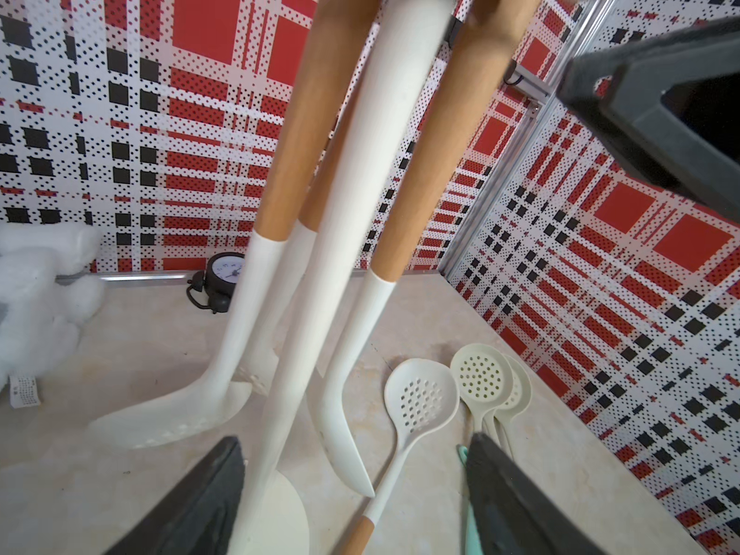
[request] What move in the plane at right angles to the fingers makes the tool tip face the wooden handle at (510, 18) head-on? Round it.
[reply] Right 5 cm and up 11 cm
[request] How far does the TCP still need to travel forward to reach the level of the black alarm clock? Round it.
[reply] 37 cm
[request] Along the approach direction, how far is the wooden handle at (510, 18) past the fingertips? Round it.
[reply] 6 cm
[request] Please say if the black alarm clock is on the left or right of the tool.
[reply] Left
